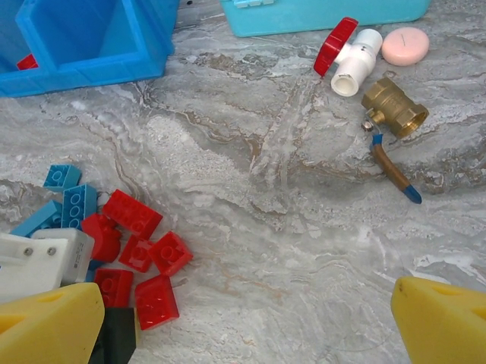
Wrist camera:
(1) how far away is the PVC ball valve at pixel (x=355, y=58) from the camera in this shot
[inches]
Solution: 12.5
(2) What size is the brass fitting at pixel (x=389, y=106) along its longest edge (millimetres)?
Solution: 62
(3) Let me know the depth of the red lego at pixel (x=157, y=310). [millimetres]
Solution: 277
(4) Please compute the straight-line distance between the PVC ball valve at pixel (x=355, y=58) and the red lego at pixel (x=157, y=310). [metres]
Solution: 0.326
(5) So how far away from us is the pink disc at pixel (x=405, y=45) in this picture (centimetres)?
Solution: 33.0
